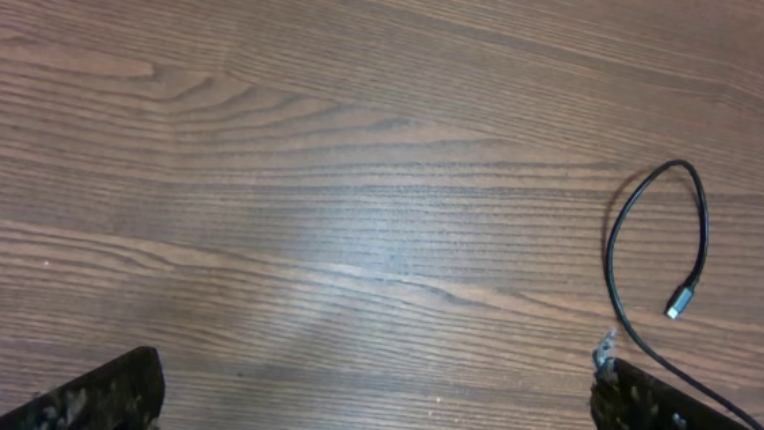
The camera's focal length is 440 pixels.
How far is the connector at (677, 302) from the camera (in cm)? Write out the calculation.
Physical size ≈ 2.9 cm
Opposite edges: (669, 315), (688, 287)
Size in pixels = sqrt((688 - 669)^2 + (315 - 287)^2) = 34 px
Depth = focal length * physical size / size in pixels = 440 * 2.9 / 34 = 37.5 cm
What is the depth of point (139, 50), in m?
0.31
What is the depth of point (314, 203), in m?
0.32
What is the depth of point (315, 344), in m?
0.30
